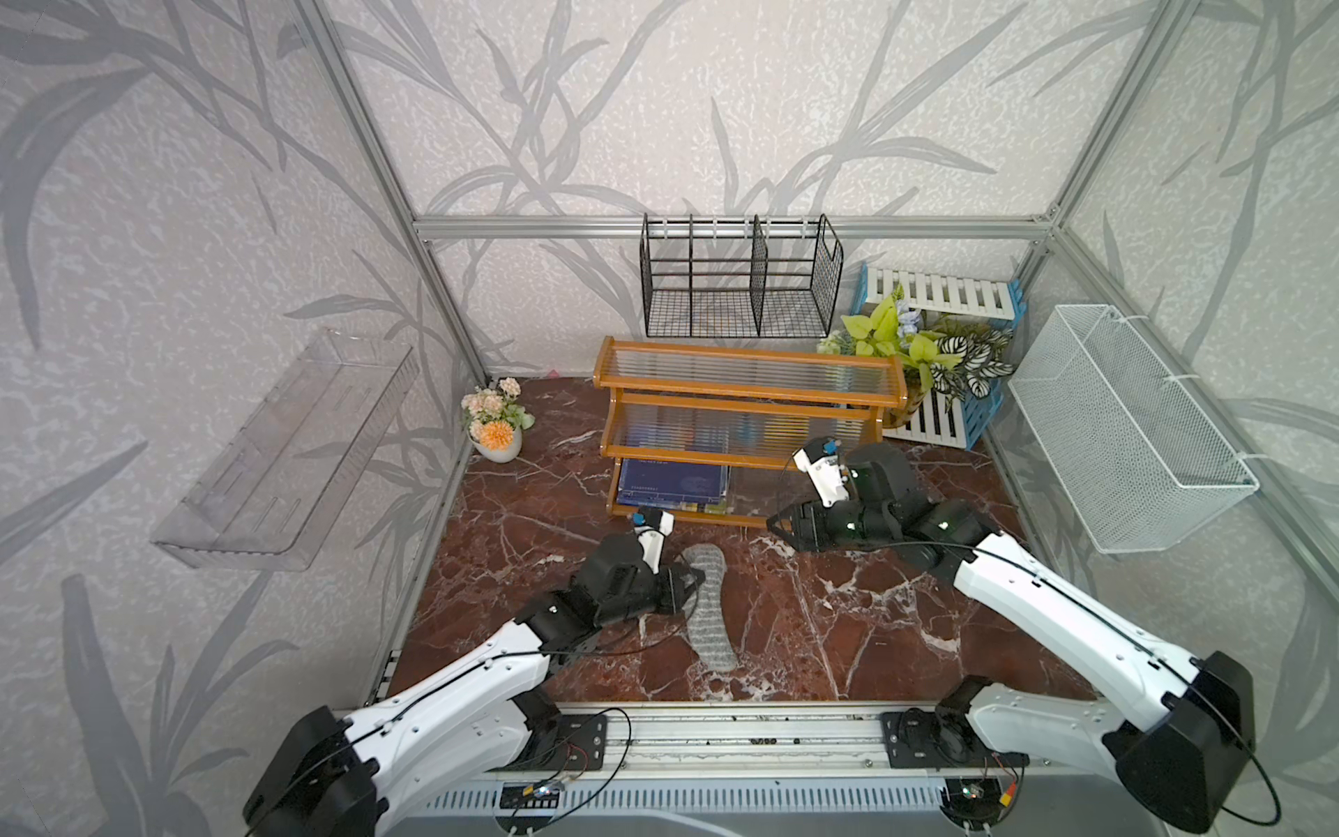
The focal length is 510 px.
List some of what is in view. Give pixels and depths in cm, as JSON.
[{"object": "orange wooden three-tier bookshelf", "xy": [691, 432], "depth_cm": 107.6}, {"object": "black white variegated plant", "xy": [979, 346], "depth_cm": 91.3}, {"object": "green potted plant", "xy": [890, 328], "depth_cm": 94.3}, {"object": "black wire mesh organizer", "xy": [726, 277], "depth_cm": 107.2}, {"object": "aluminium base rail", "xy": [794, 744], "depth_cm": 76.2}, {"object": "white blue wooden crate", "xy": [957, 419], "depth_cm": 112.9}]
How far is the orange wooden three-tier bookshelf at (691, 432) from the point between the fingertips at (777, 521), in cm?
36.6
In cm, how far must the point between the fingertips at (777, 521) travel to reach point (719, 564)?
13.3
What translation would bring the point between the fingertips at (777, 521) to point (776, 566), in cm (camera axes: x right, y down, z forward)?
2.2, 11.6, 17.2
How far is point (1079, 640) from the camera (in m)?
0.446
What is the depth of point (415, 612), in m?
0.880
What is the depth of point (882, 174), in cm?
91.2
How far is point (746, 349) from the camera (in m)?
1.219
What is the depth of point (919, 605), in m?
0.887
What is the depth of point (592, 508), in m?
1.001
